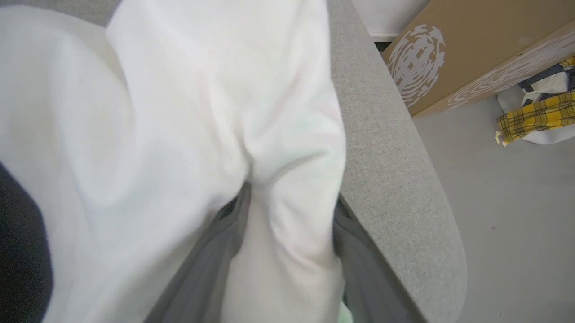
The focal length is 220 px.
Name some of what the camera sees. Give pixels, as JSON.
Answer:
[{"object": "brown cardboard panel", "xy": [471, 44]}, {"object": "garment", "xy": [179, 111]}, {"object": "yellow plaid cloth", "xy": [535, 115]}]

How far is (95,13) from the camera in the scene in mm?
156
